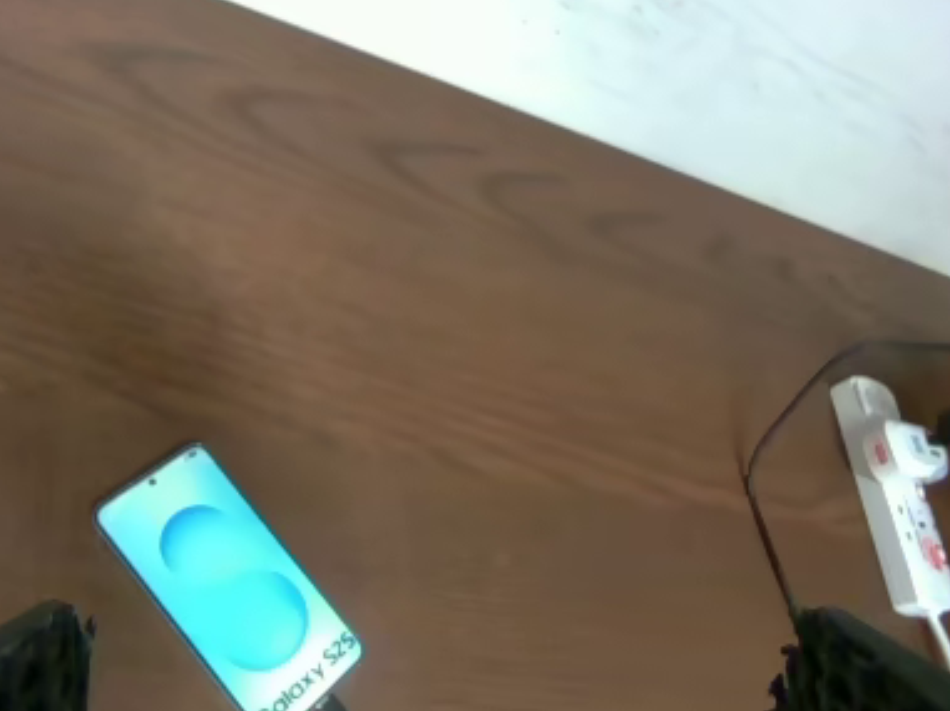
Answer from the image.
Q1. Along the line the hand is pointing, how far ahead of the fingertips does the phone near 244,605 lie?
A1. 24.2 centimeters more.

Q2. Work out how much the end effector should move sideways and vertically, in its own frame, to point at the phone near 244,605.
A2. Shift 9.7 centimeters left and 21.5 centimeters down.

